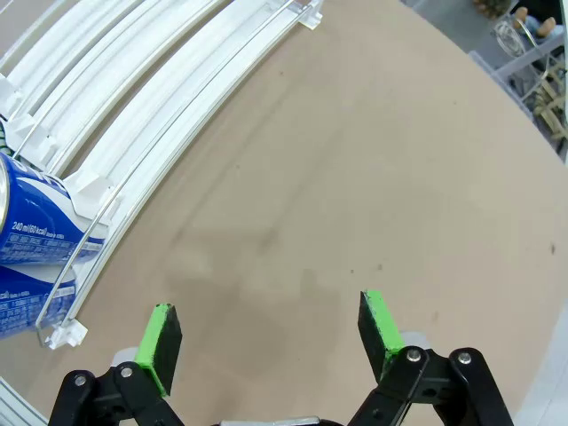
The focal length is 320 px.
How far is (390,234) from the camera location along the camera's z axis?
274 mm

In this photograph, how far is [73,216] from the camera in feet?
0.53

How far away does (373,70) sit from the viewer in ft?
0.96

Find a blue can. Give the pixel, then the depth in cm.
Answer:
(41, 235), 12.5 cm

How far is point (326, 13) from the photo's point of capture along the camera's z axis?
0.29 m

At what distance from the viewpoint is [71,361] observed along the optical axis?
20.7 centimetres

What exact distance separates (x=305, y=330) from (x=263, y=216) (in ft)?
0.32

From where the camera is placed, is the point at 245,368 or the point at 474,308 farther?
the point at 474,308

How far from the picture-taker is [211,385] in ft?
0.75

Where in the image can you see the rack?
[152,97]

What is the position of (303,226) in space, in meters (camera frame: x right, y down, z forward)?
(0.014, 0.003, 0.258)

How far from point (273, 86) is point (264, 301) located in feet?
0.60

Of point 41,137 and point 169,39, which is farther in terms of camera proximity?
point 169,39

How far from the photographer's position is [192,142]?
0.25 metres

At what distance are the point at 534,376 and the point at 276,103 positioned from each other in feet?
1.53

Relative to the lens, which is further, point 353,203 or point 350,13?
point 350,13

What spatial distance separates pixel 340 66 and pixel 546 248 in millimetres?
347

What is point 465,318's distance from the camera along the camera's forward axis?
283 millimetres

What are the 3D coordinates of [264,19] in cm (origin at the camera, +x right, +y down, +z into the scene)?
(-2.1, -19.8, 26.9)
